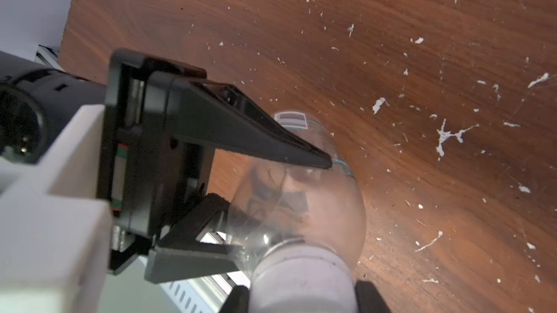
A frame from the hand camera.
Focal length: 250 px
Tell me the sideways offset of the white cap at 302,310 relative to the end effector. In meters, please.
=> right by 0.003
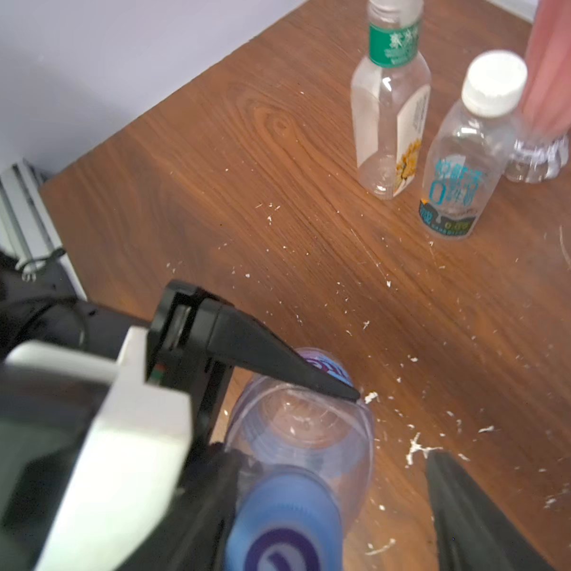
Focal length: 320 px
Tell me the sideways offset of the white cap at 493,82 relative to the end effector. In meters, please.
=> right by 0.123
